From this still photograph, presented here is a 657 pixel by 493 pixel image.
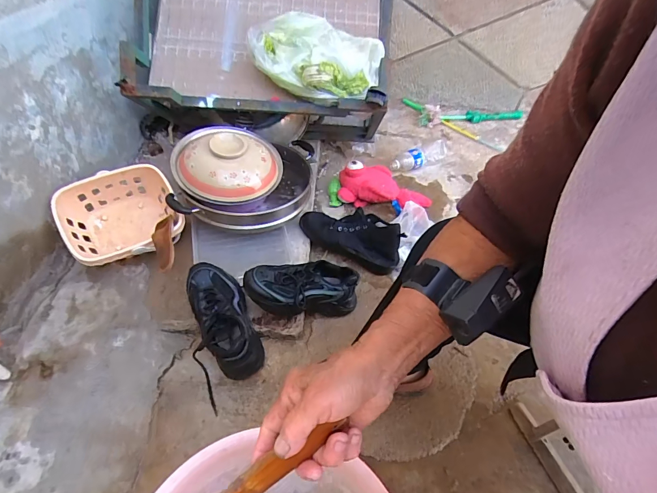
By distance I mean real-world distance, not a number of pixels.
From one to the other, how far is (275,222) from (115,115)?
1.818 feet

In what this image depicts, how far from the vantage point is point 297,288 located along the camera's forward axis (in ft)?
2.441

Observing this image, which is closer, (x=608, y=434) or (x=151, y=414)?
(x=608, y=434)

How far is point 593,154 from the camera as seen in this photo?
0.657 ft

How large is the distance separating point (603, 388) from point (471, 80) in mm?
1477

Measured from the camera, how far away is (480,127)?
143.4cm

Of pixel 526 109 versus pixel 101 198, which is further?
pixel 526 109

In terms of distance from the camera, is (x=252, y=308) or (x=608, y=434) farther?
(x=252, y=308)

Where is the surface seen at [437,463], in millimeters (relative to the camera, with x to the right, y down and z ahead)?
(190, 379, 614)

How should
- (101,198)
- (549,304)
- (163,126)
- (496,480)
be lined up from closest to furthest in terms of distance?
(549,304) < (496,480) < (101,198) < (163,126)

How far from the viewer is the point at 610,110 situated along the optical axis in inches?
7.41

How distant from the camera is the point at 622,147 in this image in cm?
19.0

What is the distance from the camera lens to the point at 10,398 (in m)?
0.634

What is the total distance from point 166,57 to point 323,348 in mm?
821

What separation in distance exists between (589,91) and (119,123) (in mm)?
1110

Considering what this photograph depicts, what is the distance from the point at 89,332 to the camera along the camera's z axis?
73.4 centimetres

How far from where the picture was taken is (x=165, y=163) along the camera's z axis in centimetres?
115.1

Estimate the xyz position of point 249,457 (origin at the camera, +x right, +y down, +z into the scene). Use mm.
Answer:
(-121, 322, 538)

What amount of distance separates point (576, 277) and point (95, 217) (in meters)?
0.960

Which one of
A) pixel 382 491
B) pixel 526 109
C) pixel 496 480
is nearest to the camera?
pixel 382 491

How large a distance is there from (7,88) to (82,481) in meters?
0.713

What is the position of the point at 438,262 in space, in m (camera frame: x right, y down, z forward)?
(0.099, 0.015, 0.325)

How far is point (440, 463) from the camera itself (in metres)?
0.615
